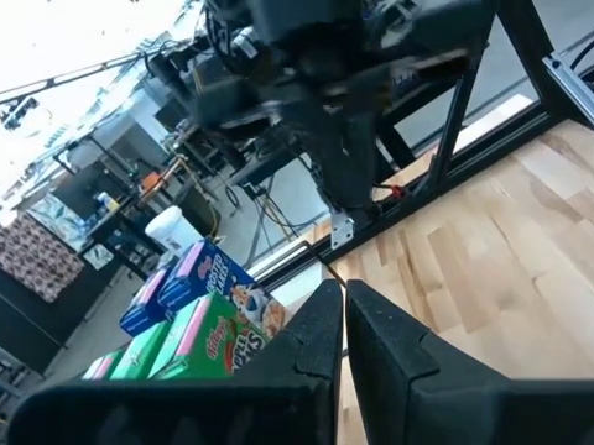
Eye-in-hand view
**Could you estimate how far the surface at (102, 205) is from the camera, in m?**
4.32 metres

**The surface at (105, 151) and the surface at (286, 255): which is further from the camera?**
The surface at (105, 151)

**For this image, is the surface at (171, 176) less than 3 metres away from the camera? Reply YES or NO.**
NO

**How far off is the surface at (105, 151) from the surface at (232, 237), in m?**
2.18 metres

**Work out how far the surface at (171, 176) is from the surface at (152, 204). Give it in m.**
0.45 metres

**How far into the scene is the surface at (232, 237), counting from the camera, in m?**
4.10 metres

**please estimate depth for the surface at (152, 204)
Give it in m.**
4.80 metres

